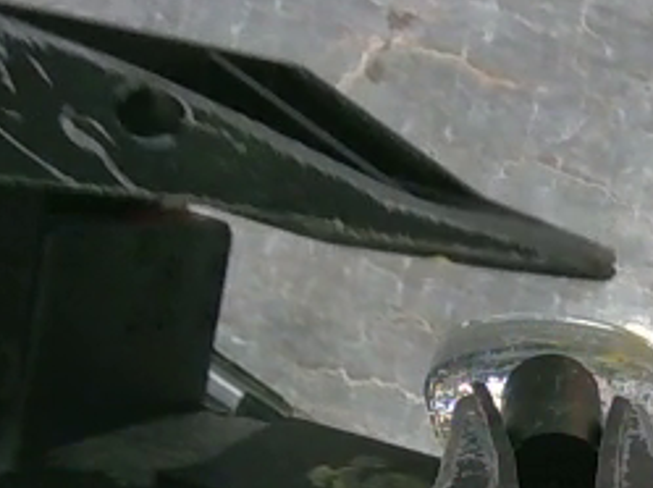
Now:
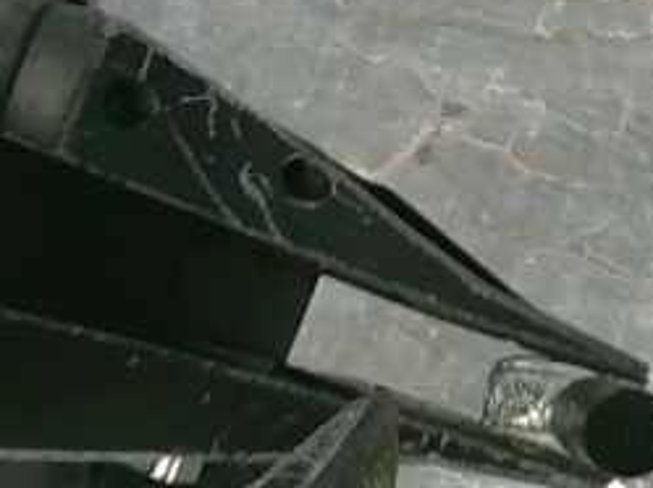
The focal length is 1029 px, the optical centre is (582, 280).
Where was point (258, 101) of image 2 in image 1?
[192, 30]
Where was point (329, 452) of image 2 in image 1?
on the gripper
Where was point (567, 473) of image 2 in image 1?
moved
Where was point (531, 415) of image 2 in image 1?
moved
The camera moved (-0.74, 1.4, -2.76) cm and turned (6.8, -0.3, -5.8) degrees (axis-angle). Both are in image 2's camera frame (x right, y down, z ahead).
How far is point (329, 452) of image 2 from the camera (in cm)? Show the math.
In image 1: it moves with the camera, so can't triangulate
Estimated depth ≈ 12.0 cm
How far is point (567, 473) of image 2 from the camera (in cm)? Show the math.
In image 1: it moved, so can't triangulate
Estimated depth ≈ 20.1 cm
